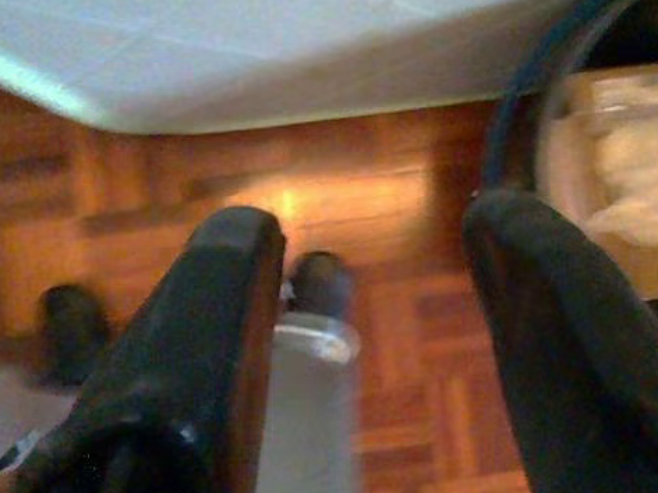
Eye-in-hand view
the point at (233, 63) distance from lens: 0.430 m
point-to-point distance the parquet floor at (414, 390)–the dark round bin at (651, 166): 0.346 m
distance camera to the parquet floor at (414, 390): 0.637 m
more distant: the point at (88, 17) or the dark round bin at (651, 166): the dark round bin at (651, 166)
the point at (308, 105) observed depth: 0.571 m
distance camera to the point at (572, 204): 0.416 m
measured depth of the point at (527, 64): 0.386 m
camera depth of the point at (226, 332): 0.064 m
